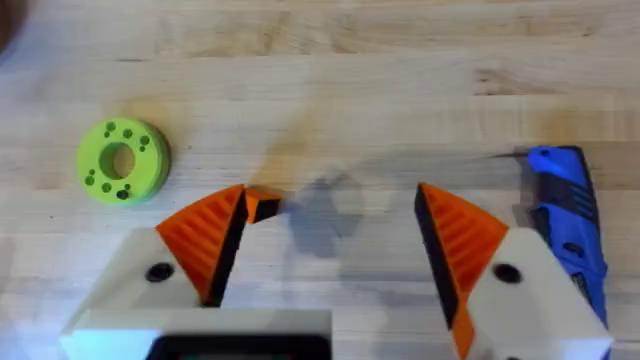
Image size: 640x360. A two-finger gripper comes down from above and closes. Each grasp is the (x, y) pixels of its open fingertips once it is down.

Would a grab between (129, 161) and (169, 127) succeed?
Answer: Yes

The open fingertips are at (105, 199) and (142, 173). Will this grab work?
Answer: No

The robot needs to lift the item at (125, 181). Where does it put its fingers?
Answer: [[122, 164], [125, 209]]

